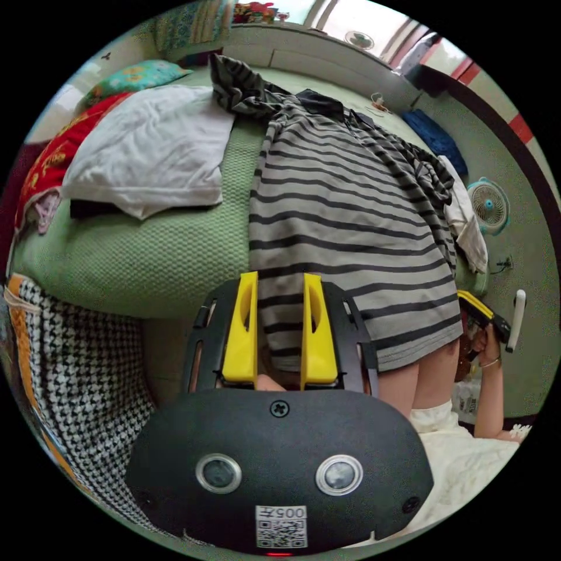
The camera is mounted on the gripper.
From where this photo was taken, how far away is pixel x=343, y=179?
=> 311 mm
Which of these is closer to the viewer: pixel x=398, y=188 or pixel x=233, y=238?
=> pixel x=233, y=238
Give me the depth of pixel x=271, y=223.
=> 264 mm
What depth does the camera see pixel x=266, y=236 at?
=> 261 mm
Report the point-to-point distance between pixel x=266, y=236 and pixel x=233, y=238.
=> 55 mm
